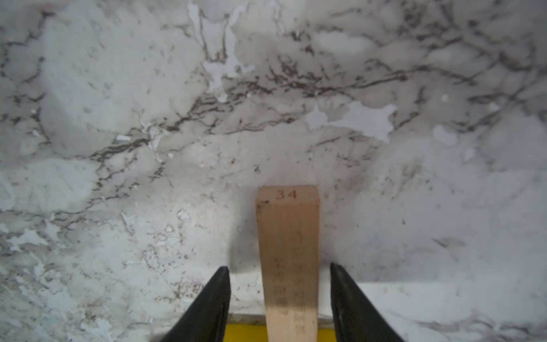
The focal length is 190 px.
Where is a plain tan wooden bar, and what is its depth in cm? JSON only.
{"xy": [287, 205], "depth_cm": 7.2}
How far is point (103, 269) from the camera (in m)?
0.110
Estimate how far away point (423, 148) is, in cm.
7.4
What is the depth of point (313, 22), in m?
0.064
